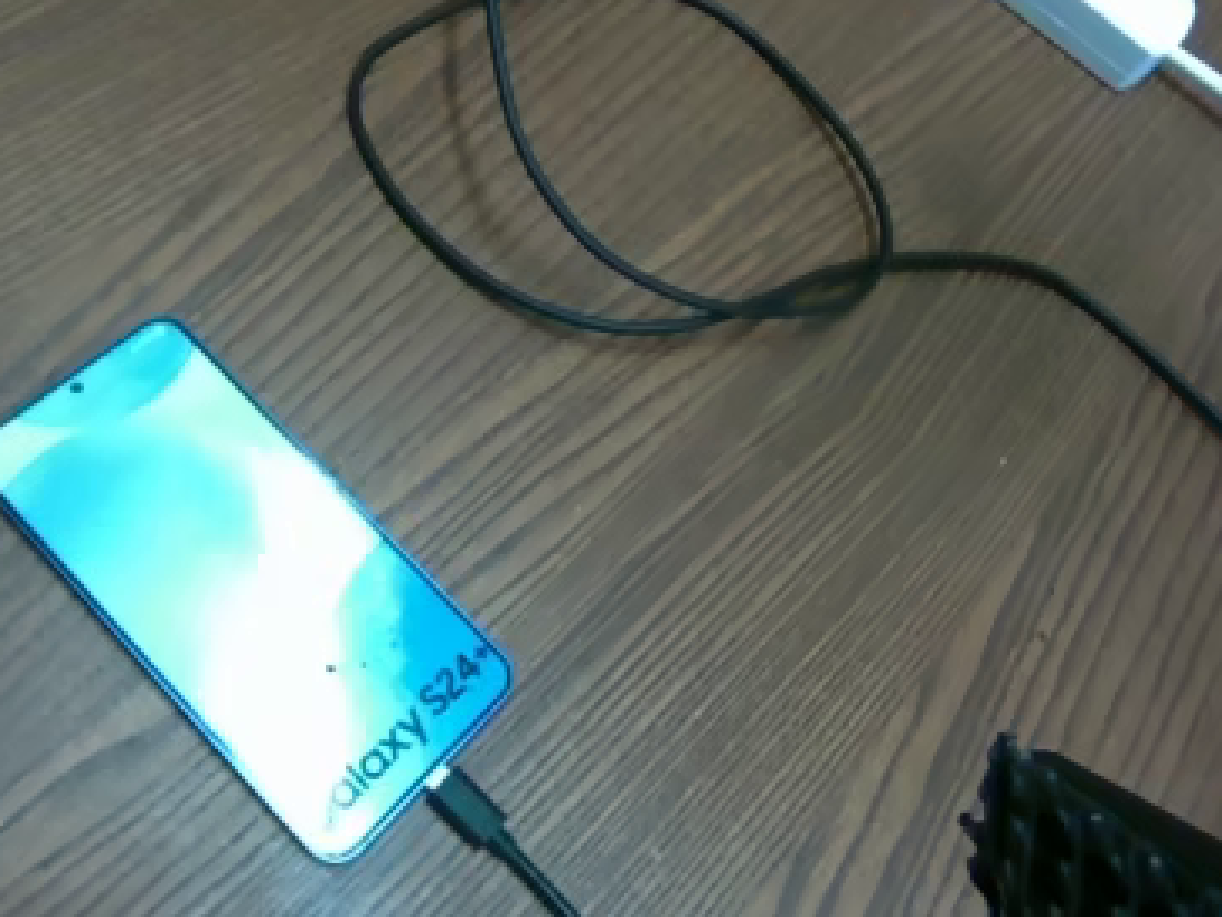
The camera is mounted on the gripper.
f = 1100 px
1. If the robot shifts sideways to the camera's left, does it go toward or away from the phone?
Toward
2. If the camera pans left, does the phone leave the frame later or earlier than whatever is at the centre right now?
Later
